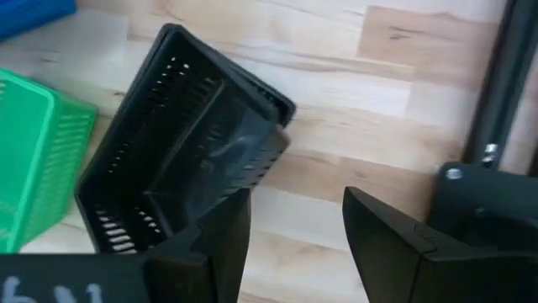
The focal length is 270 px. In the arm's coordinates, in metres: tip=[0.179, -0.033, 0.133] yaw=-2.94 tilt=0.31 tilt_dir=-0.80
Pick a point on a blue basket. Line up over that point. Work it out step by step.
Blue basket: at (25, 13)
Going straight down, the gripper lands at: (309, 157)
Error right in the picture ≈ -0.240 m
Error up in the picture ≈ 0.125 m
Picture right, in the arm's axes = (cos(yaw), sin(yaw)) = (cos(-2.94), sin(-2.94)) = (-0.980, -0.200)
Picture up, in the arm's axes = (-sin(yaw), cos(yaw)) = (0.200, -0.980)
Move = error right · picture right + error up · picture up = -0.240 · (-0.980, -0.200) + 0.125 · (0.200, -0.980) = (0.260, -0.074) m
New position = tip + move = (0.179, -0.033) + (0.260, -0.074) = (0.439, -0.107) m
Distance to move = √(0.260² + (-0.074)²) = 0.270 m
Lined up before the move (within 0.02 m)? 0.270 ≥ 0.02, so no
